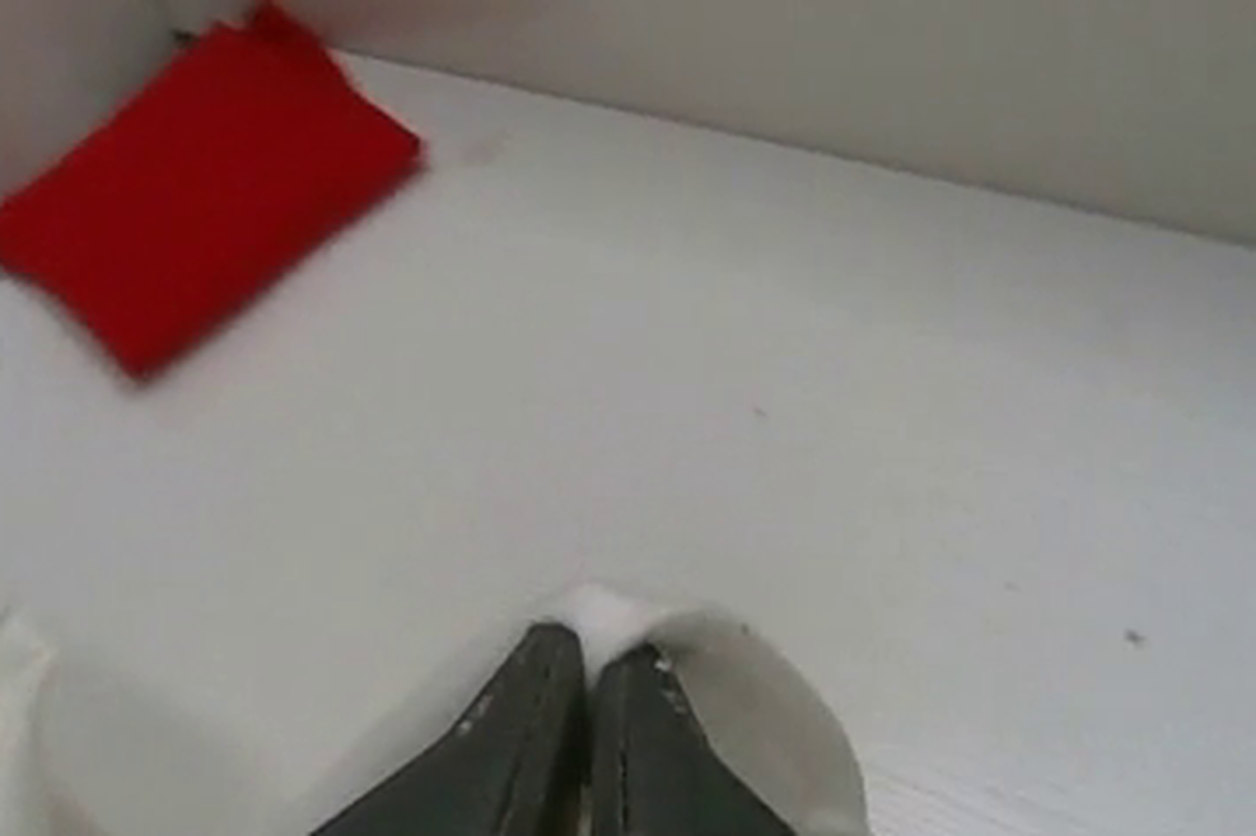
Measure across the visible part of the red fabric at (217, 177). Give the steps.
True size: about 21.9 cm
Edge pixels: (65, 304), (340, 76)
Size in pixels = sqrt((340 - 65)^2 + (304 - 76)^2) = 357 px
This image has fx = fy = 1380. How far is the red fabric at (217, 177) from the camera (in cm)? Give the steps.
Distance = focal length * true size / size in pixels = 1380 * 21.9 / 357 = 84.7 cm
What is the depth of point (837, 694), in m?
0.588
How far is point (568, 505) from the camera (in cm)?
67.0
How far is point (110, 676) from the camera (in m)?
0.680
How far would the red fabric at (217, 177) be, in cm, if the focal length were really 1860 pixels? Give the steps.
Distance = focal length * true size / size in pixels = 1860 * 21.9 / 357 = 114.1 cm
